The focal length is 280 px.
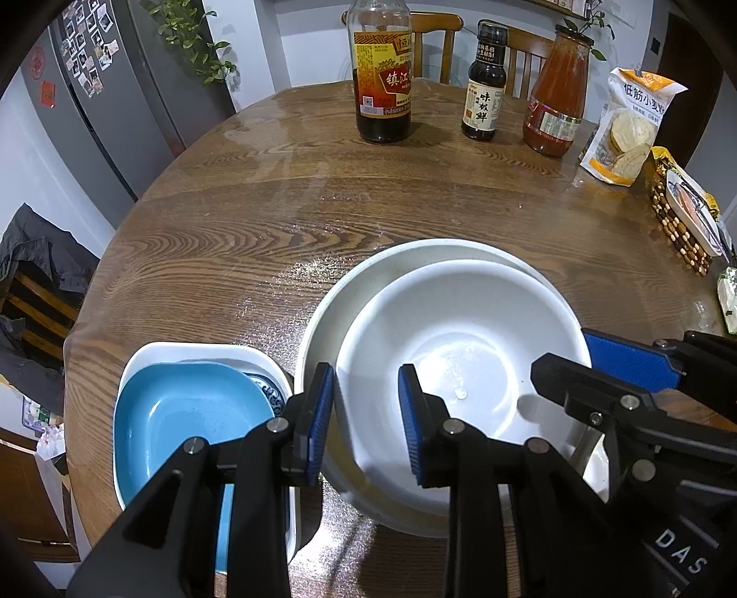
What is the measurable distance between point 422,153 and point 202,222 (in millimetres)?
248

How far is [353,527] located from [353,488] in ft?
0.21

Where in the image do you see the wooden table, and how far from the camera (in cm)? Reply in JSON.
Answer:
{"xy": [231, 239], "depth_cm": 23.3}

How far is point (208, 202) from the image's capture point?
0.27 metres

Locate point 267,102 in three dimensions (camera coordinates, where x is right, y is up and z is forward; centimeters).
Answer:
(-18.6, 36.2, 39.8)

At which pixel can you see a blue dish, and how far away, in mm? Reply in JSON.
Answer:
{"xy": [184, 414], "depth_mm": 145}

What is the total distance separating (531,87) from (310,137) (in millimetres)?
1069

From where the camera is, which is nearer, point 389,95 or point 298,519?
point 298,519

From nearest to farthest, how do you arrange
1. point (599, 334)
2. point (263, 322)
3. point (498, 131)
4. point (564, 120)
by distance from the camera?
point (599, 334) < point (263, 322) < point (564, 120) < point (498, 131)

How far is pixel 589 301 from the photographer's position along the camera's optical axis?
18.4 cm

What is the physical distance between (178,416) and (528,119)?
465 millimetres

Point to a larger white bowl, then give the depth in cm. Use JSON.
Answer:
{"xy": [323, 322], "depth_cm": 12.6}

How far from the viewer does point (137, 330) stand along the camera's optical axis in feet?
0.64

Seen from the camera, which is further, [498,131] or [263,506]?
[498,131]

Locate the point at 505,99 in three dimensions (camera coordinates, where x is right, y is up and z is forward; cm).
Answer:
(24.9, 37.0, 37.6)

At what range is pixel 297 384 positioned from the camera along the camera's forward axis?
0.11 metres

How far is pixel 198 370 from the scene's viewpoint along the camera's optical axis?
14.3cm

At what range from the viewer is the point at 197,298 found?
20.5 cm

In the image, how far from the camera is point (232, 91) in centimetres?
92.0

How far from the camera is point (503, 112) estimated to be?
1.130ft
